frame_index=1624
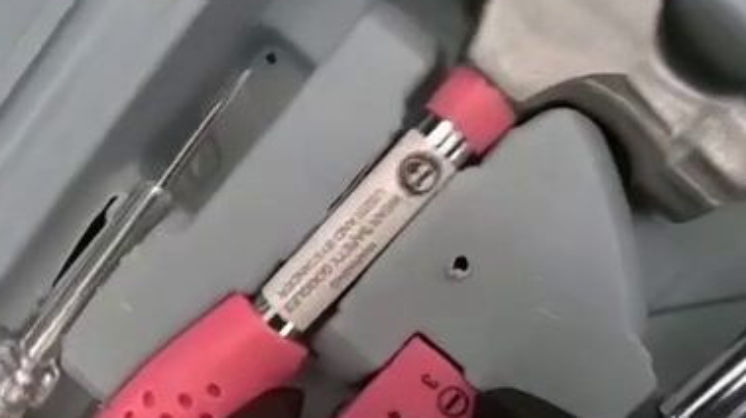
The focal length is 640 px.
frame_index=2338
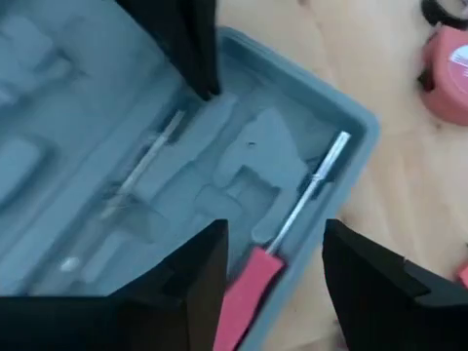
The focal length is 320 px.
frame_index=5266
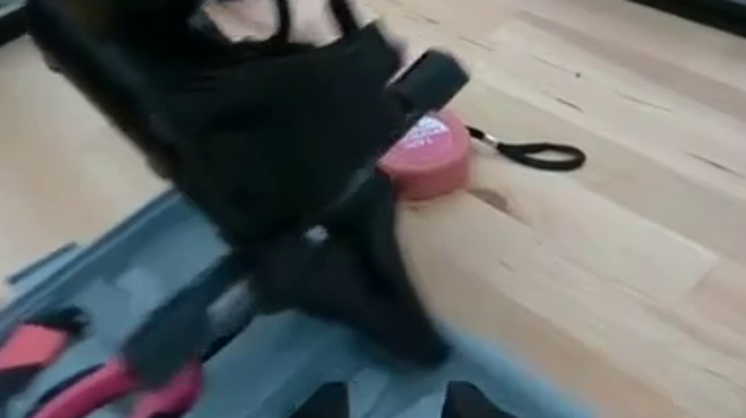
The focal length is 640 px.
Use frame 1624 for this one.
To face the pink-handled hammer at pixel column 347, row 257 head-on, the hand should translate one centimetre to the left and three centimetres up.
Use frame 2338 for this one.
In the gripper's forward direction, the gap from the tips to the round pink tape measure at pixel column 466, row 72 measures thirteen centimetres.
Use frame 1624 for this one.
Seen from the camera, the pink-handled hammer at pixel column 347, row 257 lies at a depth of nine centimetres.
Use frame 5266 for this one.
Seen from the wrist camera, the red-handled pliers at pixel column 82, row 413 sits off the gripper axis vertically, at nine centimetres down.
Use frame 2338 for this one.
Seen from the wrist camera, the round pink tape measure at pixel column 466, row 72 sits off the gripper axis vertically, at five centimetres up.
